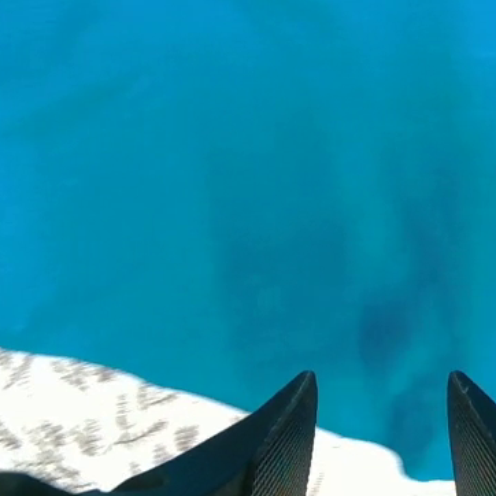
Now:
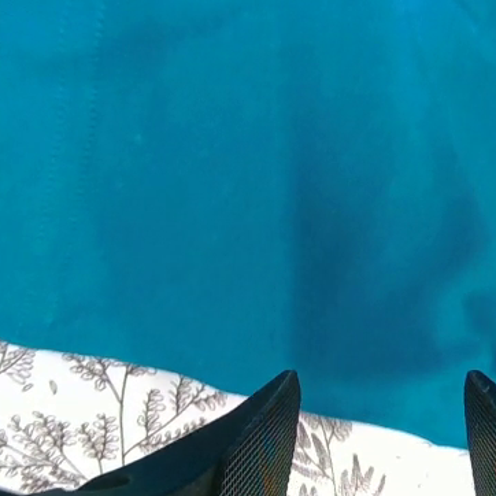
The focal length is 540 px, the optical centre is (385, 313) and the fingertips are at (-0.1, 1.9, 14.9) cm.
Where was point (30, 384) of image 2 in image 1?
[32, 392]
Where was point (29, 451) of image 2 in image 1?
[38, 450]
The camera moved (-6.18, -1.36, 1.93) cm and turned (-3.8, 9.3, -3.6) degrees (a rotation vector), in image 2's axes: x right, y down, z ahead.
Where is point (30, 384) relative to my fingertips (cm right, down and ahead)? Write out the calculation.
In image 1: (32, 392)
Lens distortion: small
Without the rotation = (32, 392) rotated by (3.8, -9.3, 3.6) degrees = (-110, 336)
Disparity in x = -110 - 30 = -140 px
Pixels from centre = -110 - 385 = -495 px
Depth = (focal length · move right - pixels from centre · move ahead) / disparity = (540 · (-6.18) - (-495) · 1.93) / (-140) = (-3337.2 - (-955.35)) / (-140) = -2381.85 / (-140) = 17.0 cm
Right of the camera = (x - centre x) · depth / focal length = (30 - 385) · 17.0 / 540 = -11.2 cm
Down from the camera = (y - centre y) · depth / focal length = (384 - 313) · 17.0 / 540 = 2.2 cm
Offset = (right, down, depth) - fingertips = (-11.2, 2.2, 17.0) - (-0.1, 1.9, 14.9) = (-11.1, 0.3, 2.1) cm
Between the fingers? no
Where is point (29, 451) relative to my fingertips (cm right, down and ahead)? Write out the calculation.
In image 1: (38, 450)
Lens distortion: small
Without the rotation = (38, 450) rotated by (3.8, -9.3, 3.6) degrees = (-103, 400)
Disparity in x = -103 - 29 = -132 px
Pixels from centre = -103 - 385 = -488 px
Depth = (focal length · move right - pixels from centre · move ahead) / disparity = (540 · (-6.18) - (-488) · 1.93) / (-132) = (-3337.2 - (-941.84)) / (-132) = -2395.36 / (-132) = 18.1 cm
Right of the camera ≈ -12.1 cm
Down from the camera ≈ 4.7 cm
Offset = (right, down, depth) - fingertips = (-12.1, 4.7, 18.1) - (-0.1, 1.9, 14.9) = (-12.0, 2.8, 3.2) cm
Between the fingers? no
